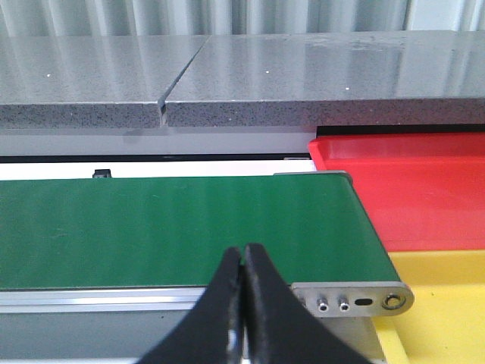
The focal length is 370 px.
For this image, determine the depth of the green conveyor belt. -> 0.307 m
Do we move right or left to line up with the green conveyor belt? -> Left
The yellow tray at x=442, y=330 — how far ahead of the fingertips along the approach axis? -> 0.138 m
Forward distance along the approach axis, fingertips to the red tray at x=420, y=182? -> 0.365 m
The yellow tray at x=442, y=330 sideways from the fingers: how far? -> Right by 0.155 m
Given the wrist camera frame, should the end effector be moved up or down to point directly at the yellow tray at x=442, y=330? -> Down
State the lateral offset of the red tray at x=420, y=182 with respect to the gripper tips. -> Right by 0.232 m
